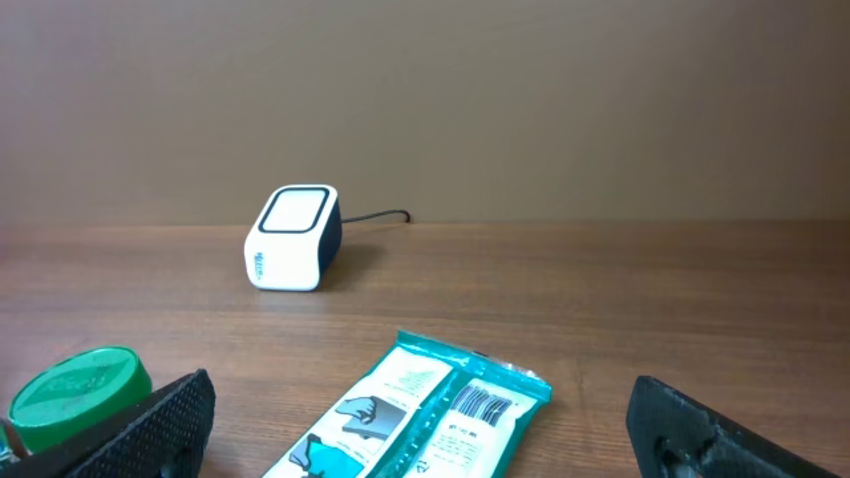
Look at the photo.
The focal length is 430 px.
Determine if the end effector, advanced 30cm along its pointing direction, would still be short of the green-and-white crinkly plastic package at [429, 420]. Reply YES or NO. NO
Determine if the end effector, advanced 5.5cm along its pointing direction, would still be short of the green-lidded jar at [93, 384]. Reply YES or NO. YES
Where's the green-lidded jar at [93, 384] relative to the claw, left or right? left
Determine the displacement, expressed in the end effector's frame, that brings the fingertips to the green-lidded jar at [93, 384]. left 19.4cm, down 11.3cm, forward 12.0cm
